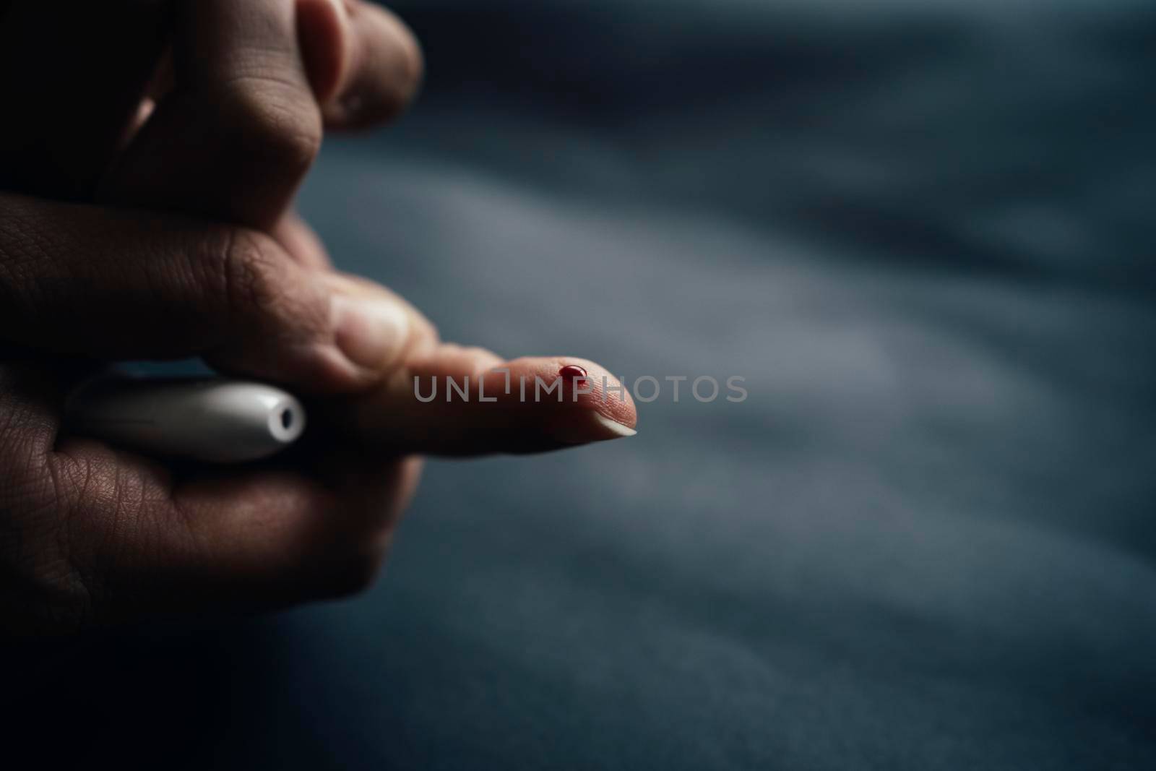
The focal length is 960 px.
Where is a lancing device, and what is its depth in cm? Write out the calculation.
Pixel: (188, 418)
Endpoints: (65, 408), (303, 424)
Size in pixels = √((303 − 65)² + (424 − 408)²) = 239 px
Real size ≈ 4.6 cm
Distance = focal length × real size / size in pixels = 960 × 4.6 / 239 = 18.5 cm
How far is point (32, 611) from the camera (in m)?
0.166
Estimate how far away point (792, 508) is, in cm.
24.4
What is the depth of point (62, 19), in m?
0.166
